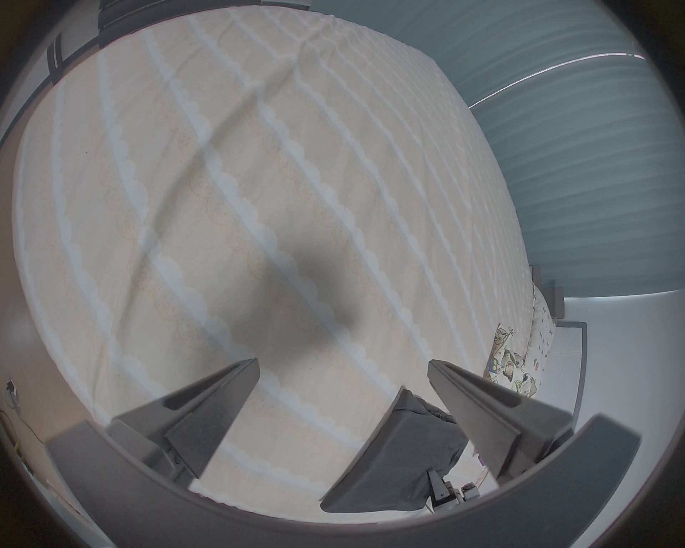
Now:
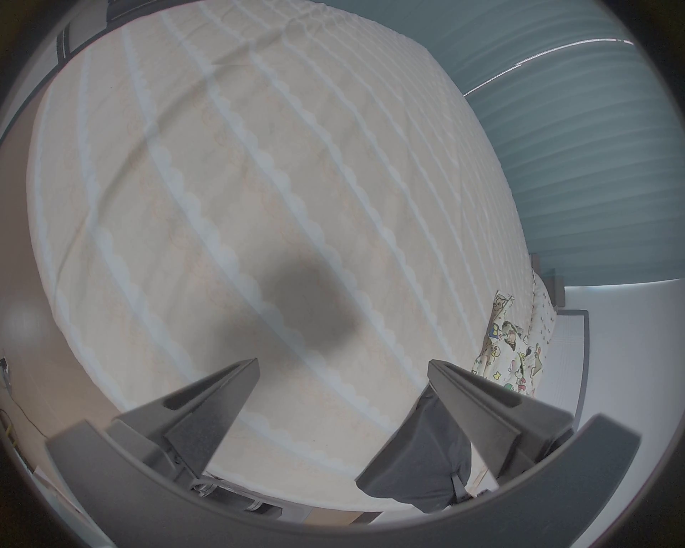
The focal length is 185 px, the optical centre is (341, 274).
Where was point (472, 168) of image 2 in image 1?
[483, 203]
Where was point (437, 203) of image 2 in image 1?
[450, 262]
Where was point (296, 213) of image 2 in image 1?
[325, 321]
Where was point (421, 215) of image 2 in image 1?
[436, 282]
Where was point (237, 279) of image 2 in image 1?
[278, 391]
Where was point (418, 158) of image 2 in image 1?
[435, 215]
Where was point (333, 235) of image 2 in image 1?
[358, 333]
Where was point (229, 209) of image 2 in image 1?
[261, 331]
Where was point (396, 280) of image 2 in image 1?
[410, 354]
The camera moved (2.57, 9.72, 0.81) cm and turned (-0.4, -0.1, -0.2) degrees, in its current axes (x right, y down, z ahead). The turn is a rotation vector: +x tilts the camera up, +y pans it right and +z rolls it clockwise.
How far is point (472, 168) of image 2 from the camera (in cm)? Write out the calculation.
In image 1: (483, 203)
Lens distortion: too large to triangulate
Depth by eye ≈ 40.7 cm
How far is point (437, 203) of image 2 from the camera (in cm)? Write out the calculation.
In image 1: (450, 262)
Lens distortion: too large to triangulate
Depth by eye ≈ 27.8 cm
